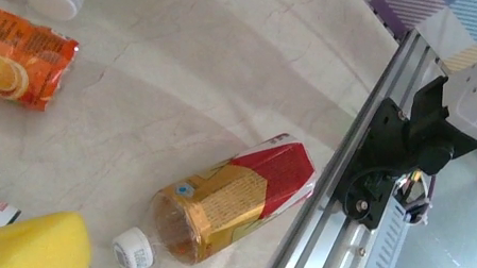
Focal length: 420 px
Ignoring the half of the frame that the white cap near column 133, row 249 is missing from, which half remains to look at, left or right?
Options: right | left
left
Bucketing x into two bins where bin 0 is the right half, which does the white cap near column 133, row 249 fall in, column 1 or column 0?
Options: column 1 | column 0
column 1
